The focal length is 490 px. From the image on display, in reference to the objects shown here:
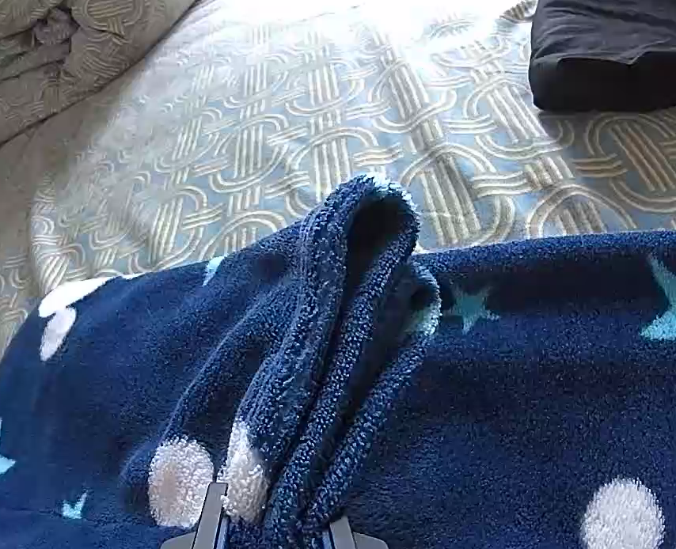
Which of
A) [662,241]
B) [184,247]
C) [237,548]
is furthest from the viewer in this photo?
[184,247]

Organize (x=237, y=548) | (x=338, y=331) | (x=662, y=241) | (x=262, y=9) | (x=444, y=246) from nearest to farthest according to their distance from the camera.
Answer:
(x=237, y=548) < (x=338, y=331) < (x=662, y=241) < (x=444, y=246) < (x=262, y=9)

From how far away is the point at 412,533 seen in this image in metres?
0.130

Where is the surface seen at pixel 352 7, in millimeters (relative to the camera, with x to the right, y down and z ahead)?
(23, -280, 454)

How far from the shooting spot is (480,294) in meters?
0.174

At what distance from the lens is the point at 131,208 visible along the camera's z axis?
1.167 feet

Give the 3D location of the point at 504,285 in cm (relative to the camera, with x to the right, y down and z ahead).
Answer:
(6.2, 0.2, 17.4)

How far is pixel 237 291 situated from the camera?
0.172 metres

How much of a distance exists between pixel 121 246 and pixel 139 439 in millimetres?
214

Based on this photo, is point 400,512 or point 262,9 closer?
point 400,512

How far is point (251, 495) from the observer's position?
9.7cm

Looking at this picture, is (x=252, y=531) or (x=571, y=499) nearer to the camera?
(x=252, y=531)

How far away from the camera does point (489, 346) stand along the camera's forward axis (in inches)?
6.38

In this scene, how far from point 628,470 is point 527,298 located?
7.1cm

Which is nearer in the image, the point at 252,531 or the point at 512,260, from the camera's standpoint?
the point at 252,531

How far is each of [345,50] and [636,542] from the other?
1.302ft

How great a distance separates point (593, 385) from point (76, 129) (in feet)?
2.003

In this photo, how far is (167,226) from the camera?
1.038 ft

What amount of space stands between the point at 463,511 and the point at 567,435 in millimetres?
42

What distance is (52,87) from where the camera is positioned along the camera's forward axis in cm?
60.6

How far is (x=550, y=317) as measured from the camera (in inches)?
6.44

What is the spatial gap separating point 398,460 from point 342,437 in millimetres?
45

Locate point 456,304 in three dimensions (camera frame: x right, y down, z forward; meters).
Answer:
(0.043, 0.010, 0.173)
